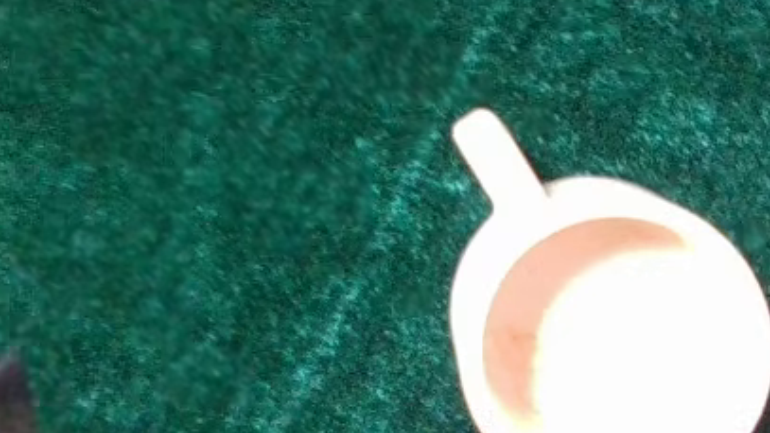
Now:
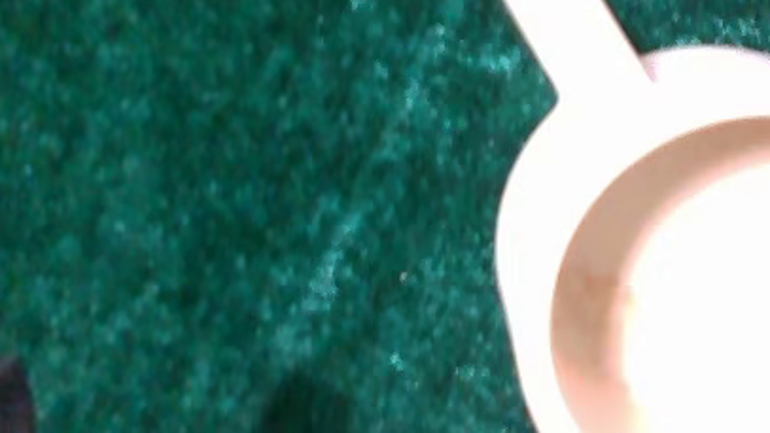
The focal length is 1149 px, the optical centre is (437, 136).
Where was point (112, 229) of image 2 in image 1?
[186, 295]
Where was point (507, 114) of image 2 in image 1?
[461, 220]
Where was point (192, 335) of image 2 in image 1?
[236, 371]
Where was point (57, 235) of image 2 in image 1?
[148, 298]
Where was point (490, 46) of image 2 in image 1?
[450, 174]
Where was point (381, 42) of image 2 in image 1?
[375, 170]
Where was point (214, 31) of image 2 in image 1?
[264, 159]
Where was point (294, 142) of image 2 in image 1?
[314, 236]
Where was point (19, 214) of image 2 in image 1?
[124, 283]
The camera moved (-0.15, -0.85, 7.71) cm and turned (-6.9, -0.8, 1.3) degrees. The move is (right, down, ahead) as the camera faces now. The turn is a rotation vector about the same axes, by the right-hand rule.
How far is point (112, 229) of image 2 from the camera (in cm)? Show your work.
Same point in image 1: (186, 295)
Lens distortion: small
Corrected for the turn = (186, 295) rotated by (6.9, 0.8, -1.3) degrees = (207, 161)
Disparity in x = 207 - 112 = 95 px
Pixels from centre = 207 - 437 = -230 px
Depth = (focal length * move right - pixels from centre * move ahead) / disparity = (1149 * (-0.15) - (-230) * 7.71) / 95 = (-172.35 - (-1773.3)) / 95 = 1600.95 / 95 = 16.9 cm
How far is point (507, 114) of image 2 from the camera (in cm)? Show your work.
Same point in image 1: (461, 220)
Lens distortion: small
Corrected for the turn = (461, 220) rotated by (6.9, 0.8, -1.3) degrees = (477, 81)
Disparity in y = 81 - 114 = -33 px
Pixels from centre = 81 - 136 = -55 px
Depth = (focal length * move down - pixels from centre * move ahead) / disparity = (1149 * (-0.85) - (-55) * 7.71) / (-33) = (-976.65 - (-424.05)) / (-33) = -552.6 / (-33) = 16.7 cm
